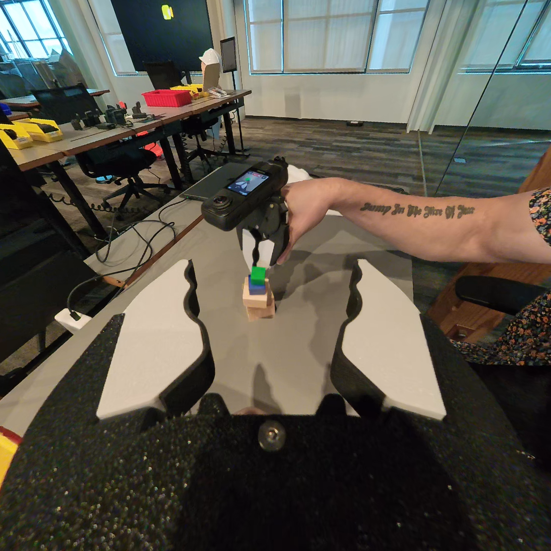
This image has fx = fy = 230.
What's the 3D distance the point at x=483, y=285 to the point at x=173, y=95?
A: 4148 mm
B: 2832 mm
B

Quick check: how far is the point at x=7, y=398 from the point at x=173, y=166?
A: 417 mm
B: 2642 mm
C: 772 mm
D: 1428 mm
B

Of the point at x=128, y=217 and the point at x=483, y=285, which lies nearer to the camera?
A: the point at x=483, y=285
B: the point at x=128, y=217
A

Tell me the distance between the point at x=137, y=309 and the point at x=128, y=217.
A: 1228 mm
B: 2579 mm
C: 5417 mm
D: 585 mm
B

Where along the depth axis is the point at x=434, y=214, counting from the camera?
A: 355 mm
B: 771 mm
A

Camera-wise, the point at x=137, y=309 or the point at x=7, y=398, which is closer?
A: the point at x=7, y=398
B: the point at x=137, y=309
B

